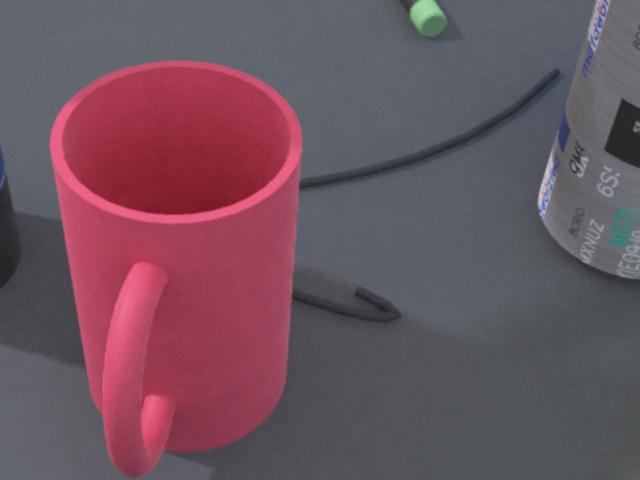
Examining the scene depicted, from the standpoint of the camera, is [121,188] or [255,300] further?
[121,188]

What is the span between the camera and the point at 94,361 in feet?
1.056

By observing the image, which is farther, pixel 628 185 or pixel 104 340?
pixel 628 185

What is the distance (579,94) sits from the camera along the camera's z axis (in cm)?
37.1

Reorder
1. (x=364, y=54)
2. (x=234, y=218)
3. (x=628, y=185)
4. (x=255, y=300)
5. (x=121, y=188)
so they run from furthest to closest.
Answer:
(x=364, y=54), (x=628, y=185), (x=121, y=188), (x=255, y=300), (x=234, y=218)

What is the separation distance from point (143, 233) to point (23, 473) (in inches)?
4.36

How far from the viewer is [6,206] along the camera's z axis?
367mm

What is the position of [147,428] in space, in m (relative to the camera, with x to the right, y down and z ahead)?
(-0.052, 0.056, 0.306)

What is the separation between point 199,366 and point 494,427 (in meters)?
0.109

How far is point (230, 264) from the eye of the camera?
0.277m

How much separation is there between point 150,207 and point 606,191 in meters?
0.164

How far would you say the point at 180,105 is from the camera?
1.036 ft

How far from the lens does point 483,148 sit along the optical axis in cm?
45.3

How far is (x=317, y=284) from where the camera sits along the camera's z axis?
0.391 m

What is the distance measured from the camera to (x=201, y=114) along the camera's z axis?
31.8 cm

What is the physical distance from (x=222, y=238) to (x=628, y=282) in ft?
0.653

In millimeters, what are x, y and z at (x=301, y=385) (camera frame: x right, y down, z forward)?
(-6, 51, 358)

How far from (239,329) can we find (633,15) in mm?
162

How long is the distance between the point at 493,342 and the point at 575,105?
0.301 ft

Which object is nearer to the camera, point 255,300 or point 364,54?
point 255,300

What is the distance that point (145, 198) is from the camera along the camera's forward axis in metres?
0.339

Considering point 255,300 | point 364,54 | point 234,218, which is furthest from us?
point 364,54

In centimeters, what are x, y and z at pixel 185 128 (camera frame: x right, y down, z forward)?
(-4.2, -3.5, 32.2)
